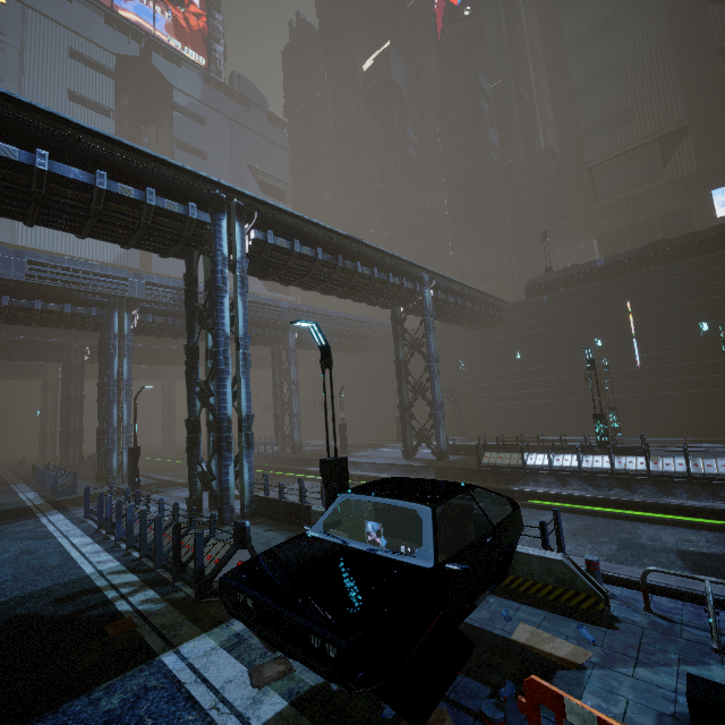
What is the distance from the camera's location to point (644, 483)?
1430cm

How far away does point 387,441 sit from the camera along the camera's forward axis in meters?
37.9

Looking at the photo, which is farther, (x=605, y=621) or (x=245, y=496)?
(x=245, y=496)

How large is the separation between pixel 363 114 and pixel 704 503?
7709 centimetres

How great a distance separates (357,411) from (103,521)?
109 ft

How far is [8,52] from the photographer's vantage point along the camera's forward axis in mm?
41594

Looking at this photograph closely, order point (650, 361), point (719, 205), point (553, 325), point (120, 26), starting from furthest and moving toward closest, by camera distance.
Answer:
point (120, 26) > point (719, 205) > point (553, 325) > point (650, 361)

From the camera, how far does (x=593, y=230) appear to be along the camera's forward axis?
1852 inches

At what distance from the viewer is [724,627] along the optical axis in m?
5.35

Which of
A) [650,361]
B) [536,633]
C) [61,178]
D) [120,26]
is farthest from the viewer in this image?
[120,26]

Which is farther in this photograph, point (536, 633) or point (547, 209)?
point (547, 209)

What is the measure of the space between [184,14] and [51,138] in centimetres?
7252

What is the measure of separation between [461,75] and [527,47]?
22.6 meters

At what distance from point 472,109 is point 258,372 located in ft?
164

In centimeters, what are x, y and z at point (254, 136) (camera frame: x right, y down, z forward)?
(-1949, -4072, 6531)

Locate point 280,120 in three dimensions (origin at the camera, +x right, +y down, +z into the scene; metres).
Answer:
(-15.93, -46.91, 70.31)

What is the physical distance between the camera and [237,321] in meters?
13.6

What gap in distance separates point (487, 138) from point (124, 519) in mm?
54750

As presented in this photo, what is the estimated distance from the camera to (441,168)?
51.9 m

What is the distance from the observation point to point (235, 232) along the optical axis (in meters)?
14.0

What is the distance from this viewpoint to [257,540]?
34.7ft

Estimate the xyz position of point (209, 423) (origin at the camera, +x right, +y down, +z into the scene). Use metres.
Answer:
(-6.30, 2.49, 14.88)

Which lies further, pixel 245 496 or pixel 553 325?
pixel 553 325
